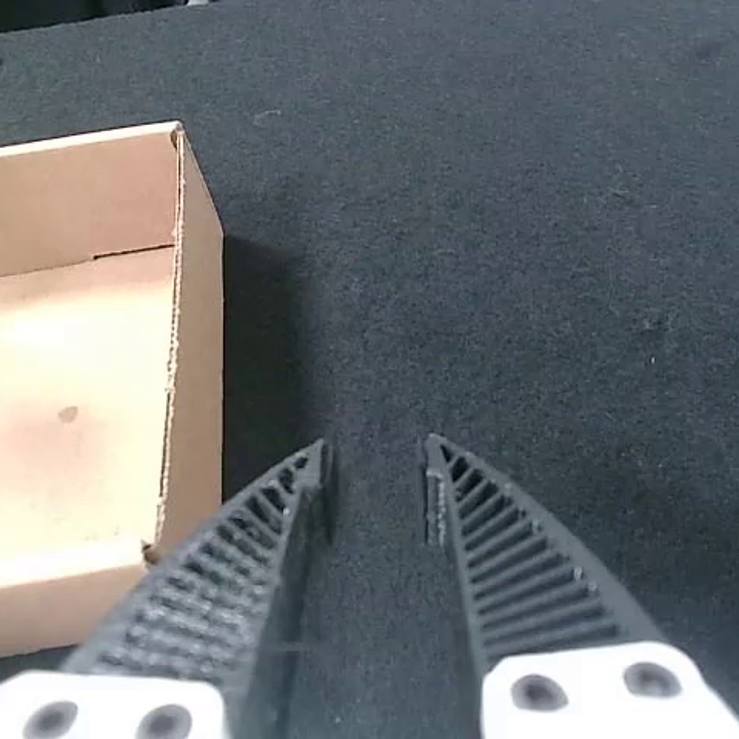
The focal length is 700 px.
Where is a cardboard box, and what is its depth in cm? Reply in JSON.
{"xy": [68, 253], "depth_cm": 27.2}
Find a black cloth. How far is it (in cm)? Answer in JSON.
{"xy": [582, 239], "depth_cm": 26.0}
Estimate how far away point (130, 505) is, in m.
0.22
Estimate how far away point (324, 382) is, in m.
0.24
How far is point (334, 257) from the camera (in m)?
0.27
